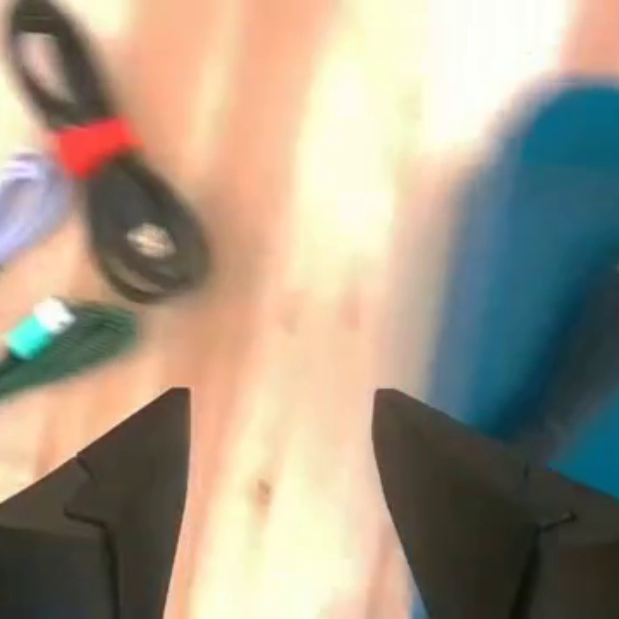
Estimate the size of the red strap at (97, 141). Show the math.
Physical size ~ 3.0 cm
Endpoints: (59, 161), (128, 126)
Size in pixels = sqrt((128 - 59)**2 + (161 - 126)**2) = 77 px
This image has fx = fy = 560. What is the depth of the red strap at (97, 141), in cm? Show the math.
Depth = focal length * physical size / size in pixels = 560 * 3.0 / 77 = 21.8 cm
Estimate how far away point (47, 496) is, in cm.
6.4
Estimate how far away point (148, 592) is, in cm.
7.5
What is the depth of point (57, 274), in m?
0.246
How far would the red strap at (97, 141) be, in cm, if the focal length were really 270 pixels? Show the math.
Depth = focal length * physical size / size in pixels = 270 * 3.0 / 77 = 10.5 cm
